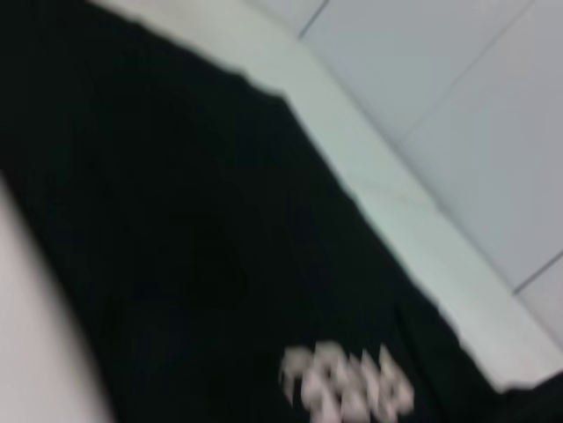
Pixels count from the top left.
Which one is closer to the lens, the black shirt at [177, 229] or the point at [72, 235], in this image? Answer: I'd say the point at [72, 235].
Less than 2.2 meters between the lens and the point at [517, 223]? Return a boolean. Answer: true
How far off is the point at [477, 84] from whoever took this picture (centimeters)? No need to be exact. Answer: Depth: 107 centimeters.
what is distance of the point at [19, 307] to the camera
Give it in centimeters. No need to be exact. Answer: I'd estimate 28 centimeters.
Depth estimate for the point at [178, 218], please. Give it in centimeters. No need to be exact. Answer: About 42 centimeters.
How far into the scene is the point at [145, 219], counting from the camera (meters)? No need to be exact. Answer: Somewhere near 0.39 meters.
